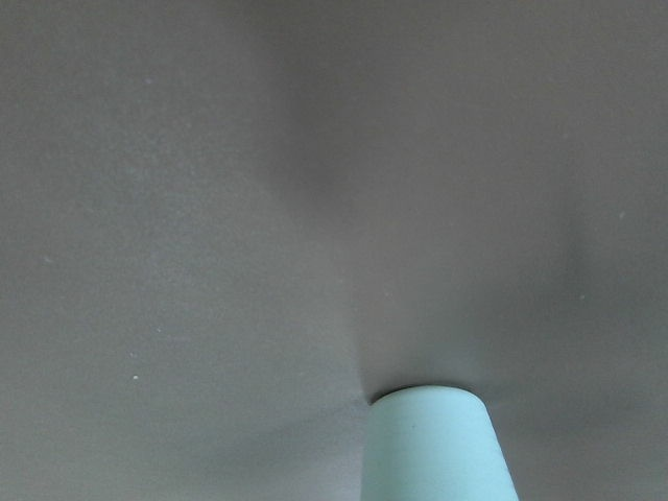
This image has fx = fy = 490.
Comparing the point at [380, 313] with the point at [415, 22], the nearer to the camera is the point at [415, 22].
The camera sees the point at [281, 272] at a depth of 15.2 centimetres.
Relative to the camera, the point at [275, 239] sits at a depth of 14.0 centimetres.
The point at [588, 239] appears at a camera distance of 14.4 centimetres.
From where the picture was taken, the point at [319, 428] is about 26.5 centimetres away.
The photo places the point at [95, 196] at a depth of 12.4 centimetres.
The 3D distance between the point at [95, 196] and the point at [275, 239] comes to 4.8 centimetres.
